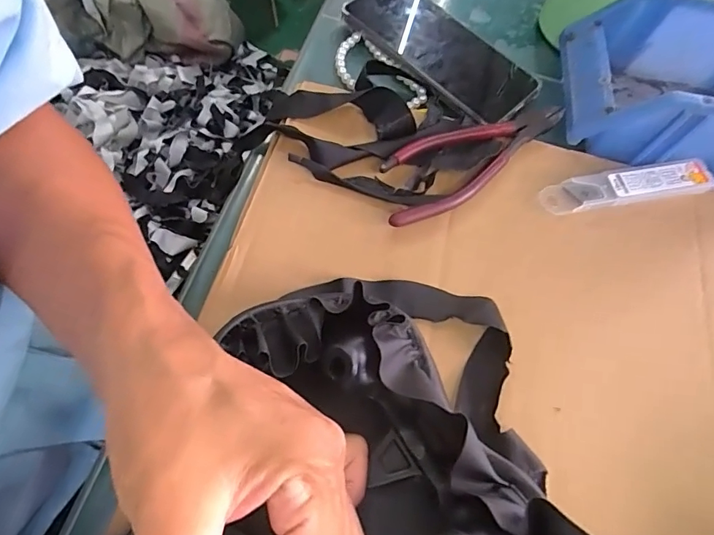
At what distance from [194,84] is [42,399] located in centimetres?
101.5

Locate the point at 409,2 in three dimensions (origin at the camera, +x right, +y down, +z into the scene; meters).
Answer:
(0.044, -0.227, 0.386)

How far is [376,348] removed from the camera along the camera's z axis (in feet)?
0.693

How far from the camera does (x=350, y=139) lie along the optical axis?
32.2cm

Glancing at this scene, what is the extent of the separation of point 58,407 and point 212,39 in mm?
1147

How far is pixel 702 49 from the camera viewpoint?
0.386m

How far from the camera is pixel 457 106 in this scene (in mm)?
357

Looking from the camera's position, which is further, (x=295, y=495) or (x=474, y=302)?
(x=474, y=302)

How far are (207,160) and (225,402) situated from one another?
100.0cm

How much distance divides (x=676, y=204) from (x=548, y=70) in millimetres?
154

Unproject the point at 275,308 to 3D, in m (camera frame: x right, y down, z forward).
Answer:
(-0.040, 0.019, 0.228)

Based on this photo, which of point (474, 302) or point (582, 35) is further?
point (582, 35)

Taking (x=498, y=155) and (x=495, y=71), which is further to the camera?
(x=495, y=71)

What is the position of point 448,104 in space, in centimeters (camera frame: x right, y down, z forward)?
(7.1, -12.7, 35.8)

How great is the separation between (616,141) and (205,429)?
335 mm

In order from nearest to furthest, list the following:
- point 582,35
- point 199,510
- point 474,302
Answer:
point 199,510 < point 474,302 < point 582,35

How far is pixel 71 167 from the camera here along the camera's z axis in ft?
0.742

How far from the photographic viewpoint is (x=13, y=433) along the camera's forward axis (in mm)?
320

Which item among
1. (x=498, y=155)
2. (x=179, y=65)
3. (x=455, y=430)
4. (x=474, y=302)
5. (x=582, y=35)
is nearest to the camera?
(x=455, y=430)

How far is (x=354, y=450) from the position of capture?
8.04 inches

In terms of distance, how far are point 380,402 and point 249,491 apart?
85 millimetres

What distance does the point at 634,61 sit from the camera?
0.404m

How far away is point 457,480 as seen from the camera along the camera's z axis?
19.4cm
